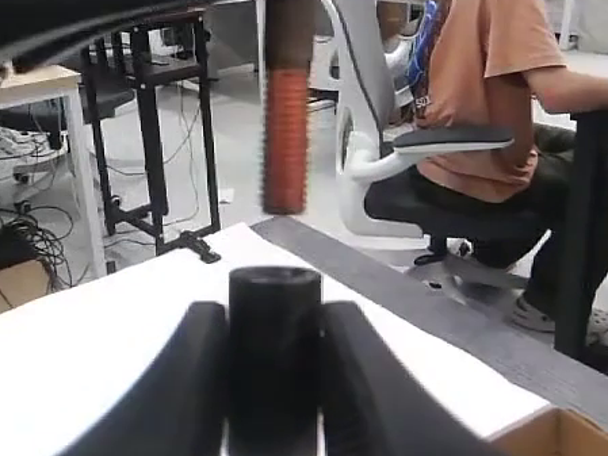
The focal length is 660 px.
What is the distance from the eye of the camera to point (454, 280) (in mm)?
2068

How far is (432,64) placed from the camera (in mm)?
1526

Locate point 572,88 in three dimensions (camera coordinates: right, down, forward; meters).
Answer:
(0.503, -0.263, 1.258)

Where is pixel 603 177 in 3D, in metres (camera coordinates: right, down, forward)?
(0.590, -0.101, 1.342)

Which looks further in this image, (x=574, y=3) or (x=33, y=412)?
(x=574, y=3)

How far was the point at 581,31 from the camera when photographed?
14.491 ft

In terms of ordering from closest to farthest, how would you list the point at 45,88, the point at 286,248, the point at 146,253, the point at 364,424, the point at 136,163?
1. the point at 364,424
2. the point at 286,248
3. the point at 45,88
4. the point at 146,253
5. the point at 136,163

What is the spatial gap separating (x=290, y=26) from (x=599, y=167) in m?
1.338

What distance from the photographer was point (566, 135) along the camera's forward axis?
1.509 m

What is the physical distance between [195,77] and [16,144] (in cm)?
149.4

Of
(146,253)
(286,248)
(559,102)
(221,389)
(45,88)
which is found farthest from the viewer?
(146,253)

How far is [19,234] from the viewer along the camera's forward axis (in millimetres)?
2076

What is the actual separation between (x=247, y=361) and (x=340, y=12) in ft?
5.368

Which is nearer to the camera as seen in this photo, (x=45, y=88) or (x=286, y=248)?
(x=286, y=248)

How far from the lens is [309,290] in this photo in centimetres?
10.9

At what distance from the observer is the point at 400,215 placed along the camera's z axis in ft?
5.421

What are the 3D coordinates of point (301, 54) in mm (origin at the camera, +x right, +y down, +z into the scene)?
(0, -32, 120)

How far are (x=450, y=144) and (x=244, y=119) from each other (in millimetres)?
2414

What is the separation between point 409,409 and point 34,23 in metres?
0.081

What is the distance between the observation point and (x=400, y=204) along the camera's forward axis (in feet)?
5.384

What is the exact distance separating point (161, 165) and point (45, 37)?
2256mm

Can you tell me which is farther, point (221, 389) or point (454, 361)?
point (454, 361)

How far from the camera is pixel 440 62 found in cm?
148.9
